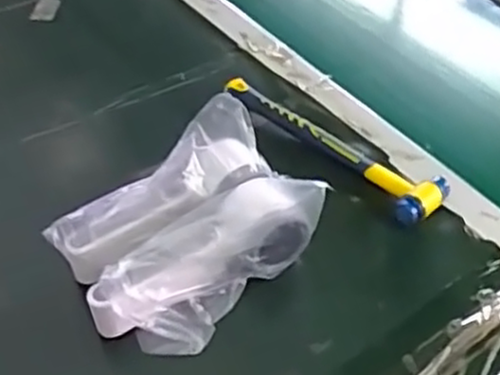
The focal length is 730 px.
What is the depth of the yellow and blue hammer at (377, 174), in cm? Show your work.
Edge pixels: (224, 89), (445, 199)
Actual size across the line of sight ≈ 23.0 cm
Apparent size = √((445 − 224)² + (199 − 89)²) = 247 px
Depth = focal length × actual size / apparent size = 730 × 23.0 / 247 = 68.0 cm
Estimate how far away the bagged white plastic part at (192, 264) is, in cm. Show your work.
Edge pixels: (103, 337), (324, 184)
Actual size across the line of sight ≈ 19.9 cm
Apparent size = √((324 − 103)² + (337 − 184)²) = 269 px
Depth = focal length × actual size / apparent size = 730 × 19.9 / 269 = 54.0 cm
